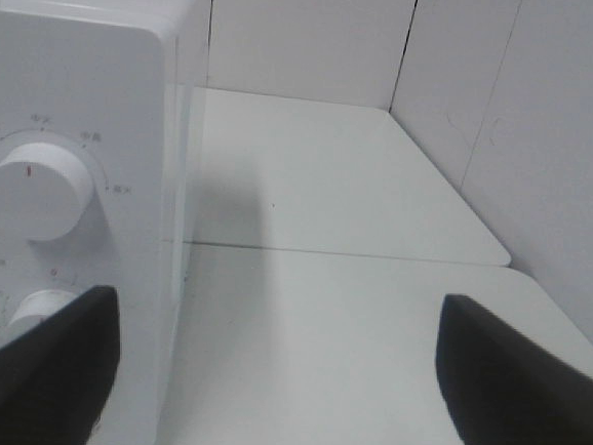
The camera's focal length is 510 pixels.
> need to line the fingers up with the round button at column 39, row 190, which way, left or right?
Left.
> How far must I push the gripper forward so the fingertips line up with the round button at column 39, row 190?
8.3cm.
